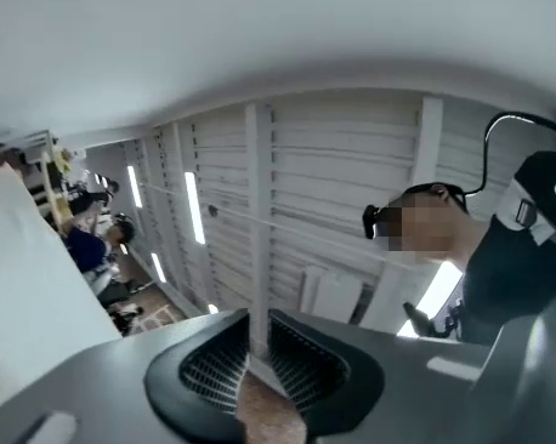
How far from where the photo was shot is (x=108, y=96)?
40.31 inches

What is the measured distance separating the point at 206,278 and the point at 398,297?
3881 mm

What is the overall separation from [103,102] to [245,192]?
6.917ft

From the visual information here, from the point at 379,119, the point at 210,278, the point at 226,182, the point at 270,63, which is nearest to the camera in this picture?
the point at 270,63

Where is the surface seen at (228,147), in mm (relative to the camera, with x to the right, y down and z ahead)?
(-720, -1129, 2574)

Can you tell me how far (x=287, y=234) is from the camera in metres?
2.586

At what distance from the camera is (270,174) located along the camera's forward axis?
2319 millimetres

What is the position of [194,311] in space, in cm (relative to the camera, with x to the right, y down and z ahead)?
(-255.6, 282.4, 503.1)

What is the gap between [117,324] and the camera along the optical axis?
7.692 feet

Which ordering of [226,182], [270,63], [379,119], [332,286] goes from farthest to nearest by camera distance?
[226,182] → [332,286] → [379,119] → [270,63]

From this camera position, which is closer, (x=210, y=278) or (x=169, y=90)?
(x=169, y=90)

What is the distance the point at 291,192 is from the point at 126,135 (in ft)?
11.842

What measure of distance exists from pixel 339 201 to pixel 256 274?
1628 millimetres

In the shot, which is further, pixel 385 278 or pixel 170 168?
pixel 170 168

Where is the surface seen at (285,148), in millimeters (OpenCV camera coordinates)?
(105, -881, 2123)

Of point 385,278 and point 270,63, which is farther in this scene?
point 385,278

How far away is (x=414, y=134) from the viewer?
54.73 inches

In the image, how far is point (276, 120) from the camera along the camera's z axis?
6.703ft

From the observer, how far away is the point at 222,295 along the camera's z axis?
14.530ft

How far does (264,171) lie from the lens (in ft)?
7.226

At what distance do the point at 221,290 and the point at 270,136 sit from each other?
385.1cm

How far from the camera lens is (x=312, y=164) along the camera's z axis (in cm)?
203.0

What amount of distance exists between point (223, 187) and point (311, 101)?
188.2 cm
